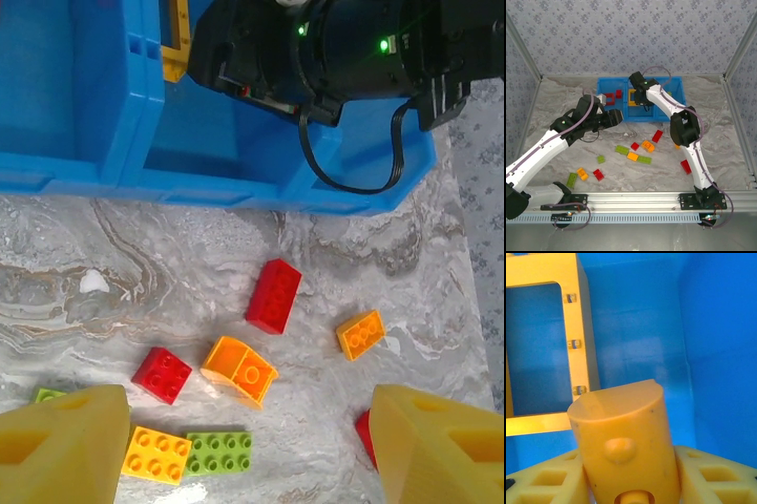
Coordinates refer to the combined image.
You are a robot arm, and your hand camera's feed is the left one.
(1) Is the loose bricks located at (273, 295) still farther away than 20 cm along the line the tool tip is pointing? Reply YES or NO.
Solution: YES
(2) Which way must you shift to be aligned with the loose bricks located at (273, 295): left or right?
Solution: Right
